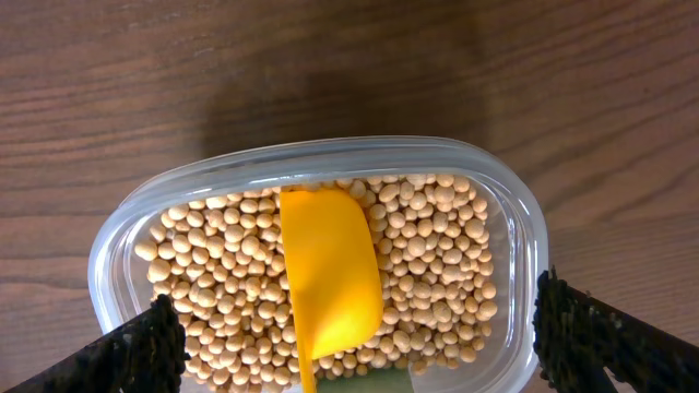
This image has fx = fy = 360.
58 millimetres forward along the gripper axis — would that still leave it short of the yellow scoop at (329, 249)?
nope
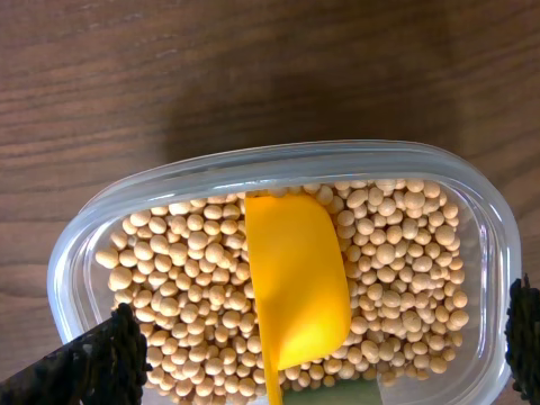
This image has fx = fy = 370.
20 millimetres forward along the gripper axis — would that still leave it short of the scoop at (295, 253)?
yep
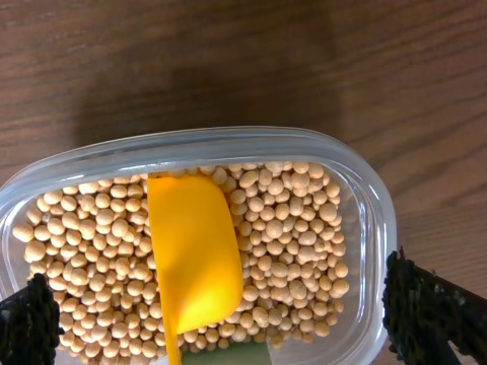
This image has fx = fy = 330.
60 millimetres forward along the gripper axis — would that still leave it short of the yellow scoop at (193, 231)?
nope
